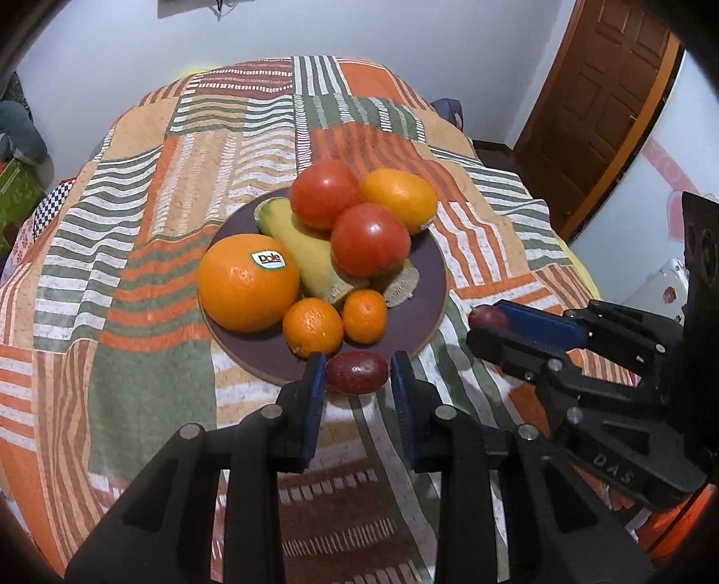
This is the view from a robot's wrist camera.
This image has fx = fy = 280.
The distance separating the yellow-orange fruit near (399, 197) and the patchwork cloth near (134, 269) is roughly 24.4 cm.
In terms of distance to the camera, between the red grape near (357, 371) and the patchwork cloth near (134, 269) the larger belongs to the patchwork cloth.
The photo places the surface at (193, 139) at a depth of 28.1 cm.
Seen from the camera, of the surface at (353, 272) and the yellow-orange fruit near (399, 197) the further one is the yellow-orange fruit near (399, 197).
